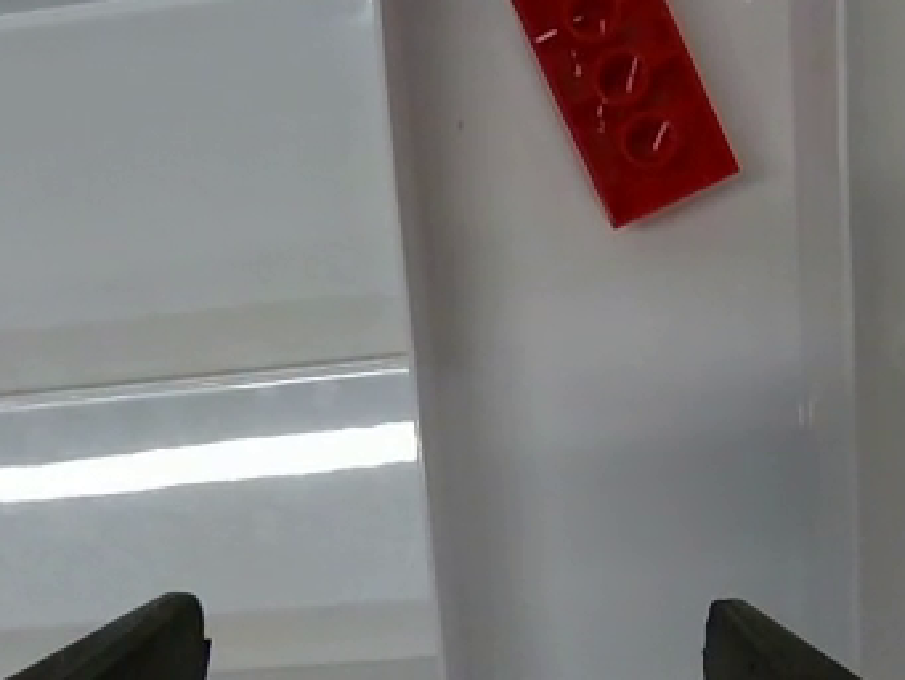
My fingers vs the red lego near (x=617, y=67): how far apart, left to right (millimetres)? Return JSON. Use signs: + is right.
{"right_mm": 34}
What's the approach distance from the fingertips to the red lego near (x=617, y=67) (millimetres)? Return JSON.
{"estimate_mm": 147}
